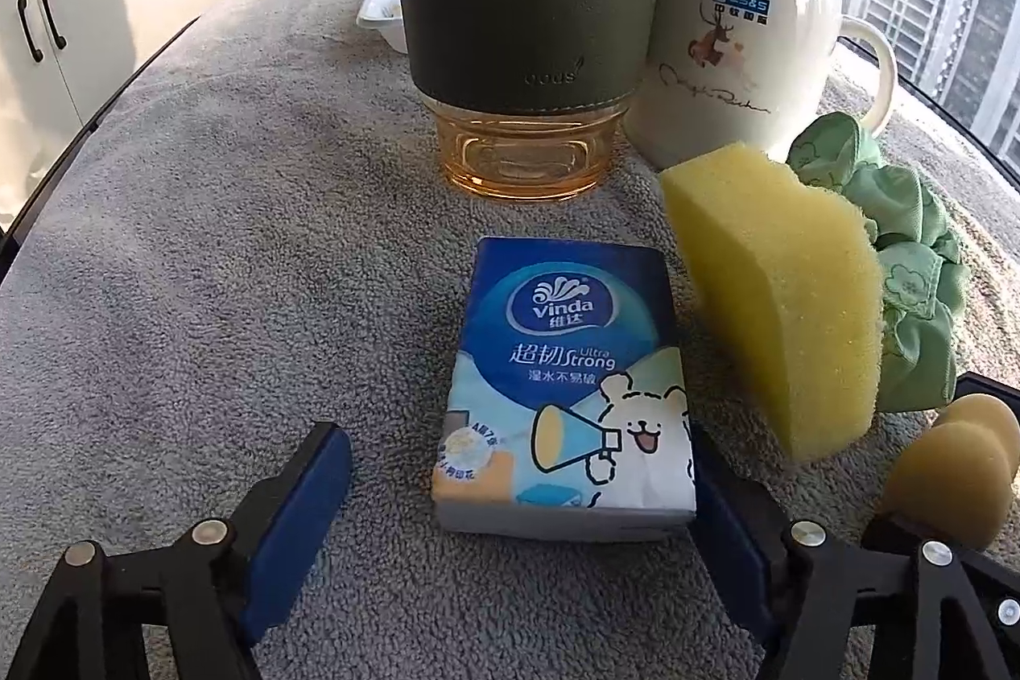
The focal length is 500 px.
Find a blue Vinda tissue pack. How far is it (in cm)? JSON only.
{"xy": [565, 424], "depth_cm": 9.5}
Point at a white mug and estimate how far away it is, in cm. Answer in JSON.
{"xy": [749, 21], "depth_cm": 13.6}
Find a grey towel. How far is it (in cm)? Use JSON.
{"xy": [252, 257], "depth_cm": 16.6}
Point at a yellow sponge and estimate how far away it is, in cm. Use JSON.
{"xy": [780, 257], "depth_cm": 8.2}
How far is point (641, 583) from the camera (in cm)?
9.7
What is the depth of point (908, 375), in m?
0.101
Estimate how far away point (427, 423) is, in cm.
12.5
